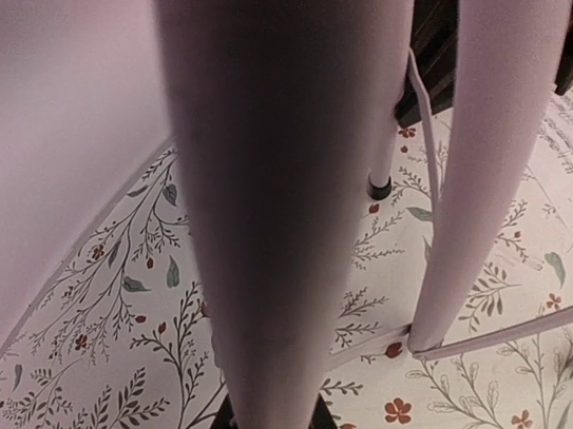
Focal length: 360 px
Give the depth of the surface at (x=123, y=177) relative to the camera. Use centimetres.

I'd estimate 38.4 centimetres.

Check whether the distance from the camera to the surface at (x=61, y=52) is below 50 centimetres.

yes

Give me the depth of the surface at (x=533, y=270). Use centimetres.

21.0 centimetres or so.

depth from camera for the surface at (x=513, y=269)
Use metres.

The camera is 0.215 metres from the surface at (x=513, y=269).

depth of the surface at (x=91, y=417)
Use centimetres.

22.0 centimetres.

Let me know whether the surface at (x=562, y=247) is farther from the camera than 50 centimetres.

no

